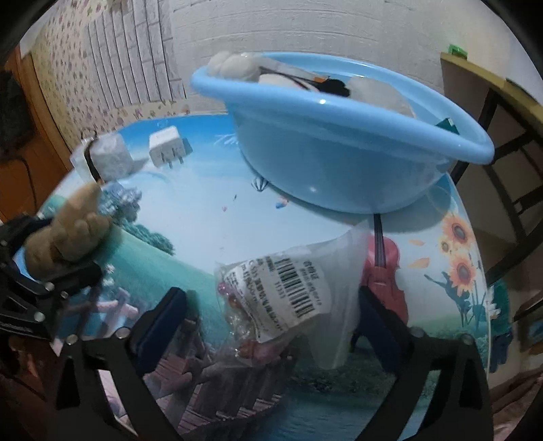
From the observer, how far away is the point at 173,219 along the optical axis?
155 millimetres

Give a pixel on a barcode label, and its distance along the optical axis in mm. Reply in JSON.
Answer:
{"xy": [281, 299], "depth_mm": 78}

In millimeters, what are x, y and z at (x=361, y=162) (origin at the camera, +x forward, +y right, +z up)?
(92, 45, 33)

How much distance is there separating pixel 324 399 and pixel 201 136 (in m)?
0.29

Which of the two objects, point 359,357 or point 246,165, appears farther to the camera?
point 246,165

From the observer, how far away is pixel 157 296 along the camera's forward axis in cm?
11.6

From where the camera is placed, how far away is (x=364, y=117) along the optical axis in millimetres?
56

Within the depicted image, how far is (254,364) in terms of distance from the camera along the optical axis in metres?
0.09

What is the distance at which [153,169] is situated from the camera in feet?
0.66

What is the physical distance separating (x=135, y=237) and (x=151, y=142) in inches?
4.57

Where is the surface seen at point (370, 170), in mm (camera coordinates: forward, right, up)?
(95, 52, 30)

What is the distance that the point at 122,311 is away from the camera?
4.24 inches

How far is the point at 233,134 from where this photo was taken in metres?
0.23

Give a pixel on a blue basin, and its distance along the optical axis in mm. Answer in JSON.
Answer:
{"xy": [339, 142], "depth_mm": 84}

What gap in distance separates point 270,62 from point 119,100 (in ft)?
3.62

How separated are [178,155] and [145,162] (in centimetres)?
5.2

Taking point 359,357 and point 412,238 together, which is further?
point 412,238

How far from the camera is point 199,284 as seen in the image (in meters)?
0.12

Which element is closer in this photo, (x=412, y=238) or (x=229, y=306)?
(x=229, y=306)
